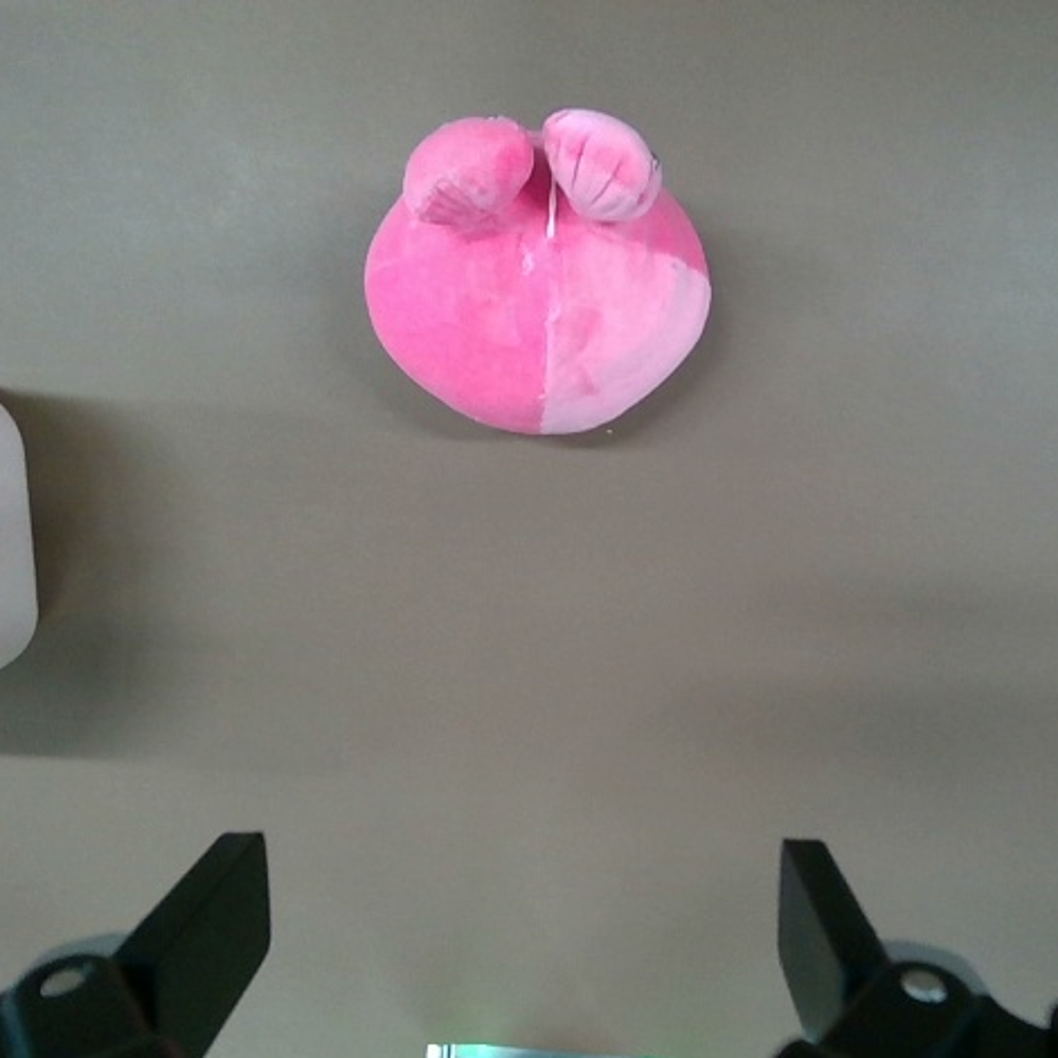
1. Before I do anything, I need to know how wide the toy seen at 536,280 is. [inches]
7.1
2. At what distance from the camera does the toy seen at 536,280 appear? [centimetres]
41.1
